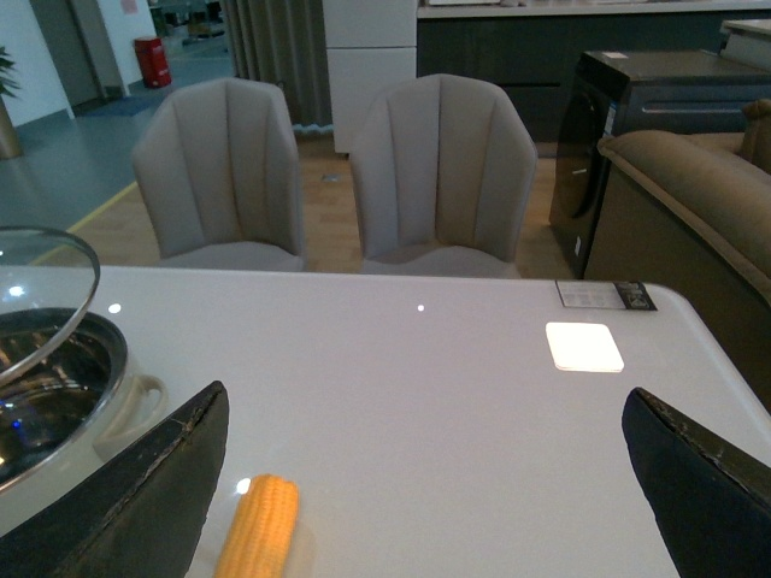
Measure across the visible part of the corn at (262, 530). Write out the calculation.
Physical size ≈ 4.7 cm
Edge pixels: (233, 523), (290, 538)
Apparent size = √((290 - 233)² + (538 - 523)²) = 59 px
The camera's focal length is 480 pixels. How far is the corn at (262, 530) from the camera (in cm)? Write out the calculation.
Distance from the camera = focal length · physical size / apparent size = 480 · 4.7 / 59 = 38.2 cm
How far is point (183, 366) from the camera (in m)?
0.62
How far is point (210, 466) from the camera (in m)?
0.09
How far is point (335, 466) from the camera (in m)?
0.49
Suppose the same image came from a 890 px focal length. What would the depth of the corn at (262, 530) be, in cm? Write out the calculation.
Distance from the camera = focal length · physical size / apparent size = 890 · 4.7 / 59 = 70.9 cm
